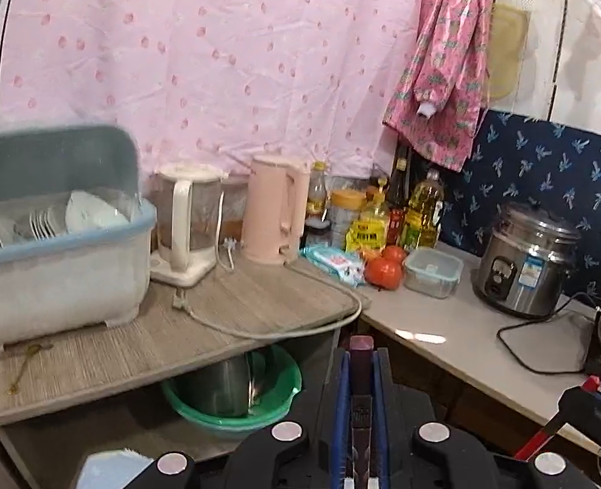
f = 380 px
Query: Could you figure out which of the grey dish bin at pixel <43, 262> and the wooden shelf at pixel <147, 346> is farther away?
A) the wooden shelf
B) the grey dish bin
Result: A)
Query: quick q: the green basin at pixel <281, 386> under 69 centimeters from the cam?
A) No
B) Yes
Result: A)
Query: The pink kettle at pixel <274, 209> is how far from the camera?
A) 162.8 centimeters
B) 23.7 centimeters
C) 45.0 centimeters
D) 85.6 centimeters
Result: D)
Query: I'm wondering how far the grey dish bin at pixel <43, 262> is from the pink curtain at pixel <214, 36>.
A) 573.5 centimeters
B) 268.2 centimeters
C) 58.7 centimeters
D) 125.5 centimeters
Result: C)
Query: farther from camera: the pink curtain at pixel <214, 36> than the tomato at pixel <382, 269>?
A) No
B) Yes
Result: A)
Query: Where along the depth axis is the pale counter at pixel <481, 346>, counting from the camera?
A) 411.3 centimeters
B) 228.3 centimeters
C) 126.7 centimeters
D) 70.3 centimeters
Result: D)
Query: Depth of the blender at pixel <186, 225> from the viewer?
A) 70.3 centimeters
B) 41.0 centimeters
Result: A)
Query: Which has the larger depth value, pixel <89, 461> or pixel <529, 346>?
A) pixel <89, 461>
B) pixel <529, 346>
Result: B)
